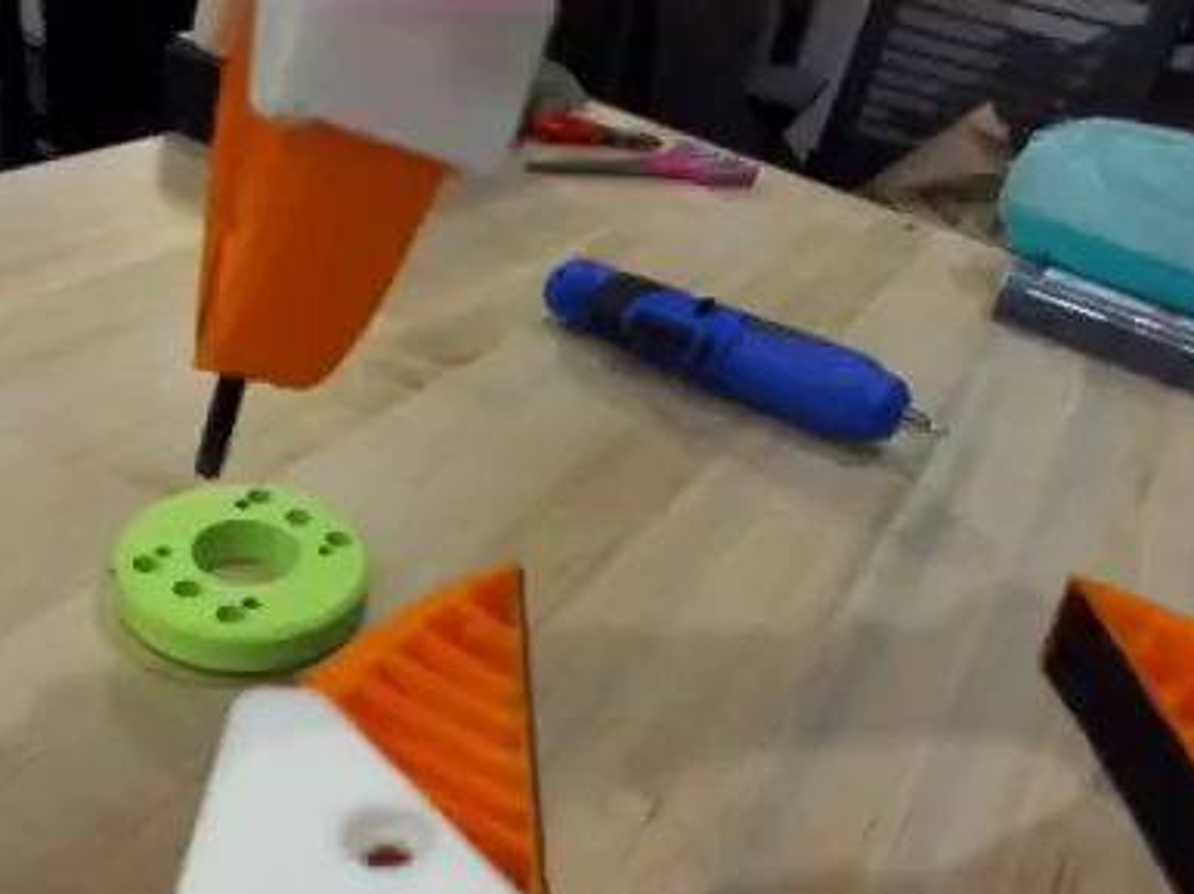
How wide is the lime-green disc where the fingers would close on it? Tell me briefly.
roughly 3.3 in
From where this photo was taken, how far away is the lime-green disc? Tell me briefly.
Roughly 16.6 in.
